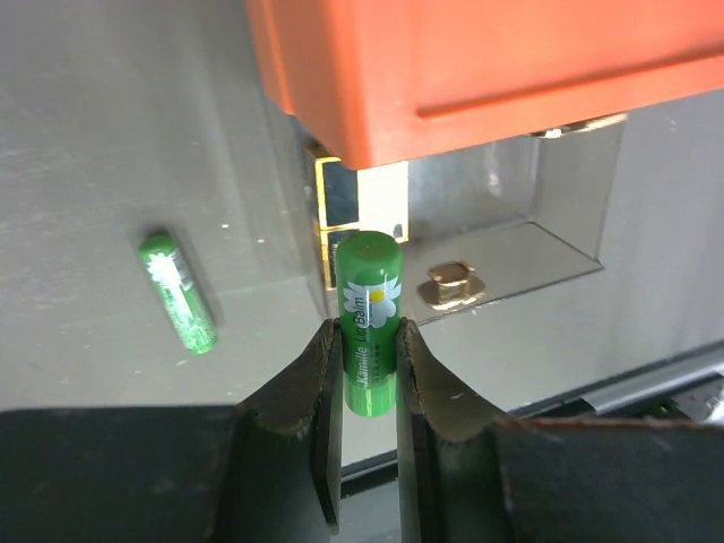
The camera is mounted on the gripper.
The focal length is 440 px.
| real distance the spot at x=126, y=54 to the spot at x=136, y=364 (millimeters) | 168 |
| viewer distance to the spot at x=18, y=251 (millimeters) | 211 |
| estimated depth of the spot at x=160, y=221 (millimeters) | 226 |
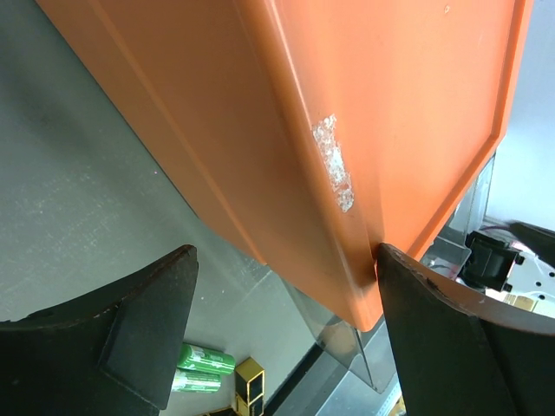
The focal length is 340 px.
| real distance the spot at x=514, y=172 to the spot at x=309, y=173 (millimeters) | 868 |
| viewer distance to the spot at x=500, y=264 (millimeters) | 539 |
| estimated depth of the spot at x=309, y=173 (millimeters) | 87 |
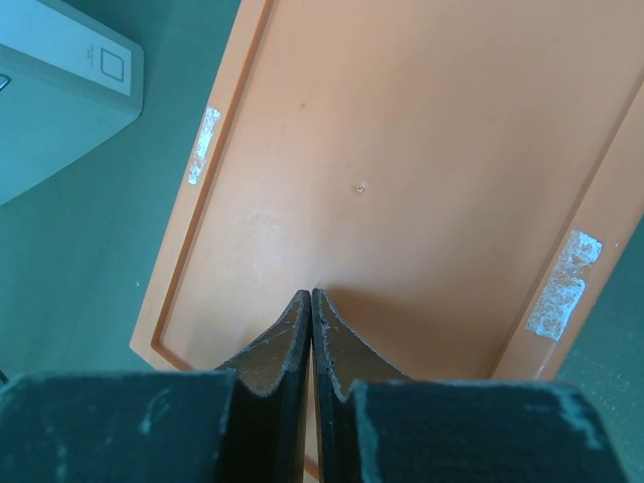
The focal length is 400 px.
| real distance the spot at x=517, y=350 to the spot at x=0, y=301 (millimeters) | 623 |
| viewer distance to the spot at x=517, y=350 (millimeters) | 117 |
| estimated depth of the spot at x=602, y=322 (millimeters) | 229 |
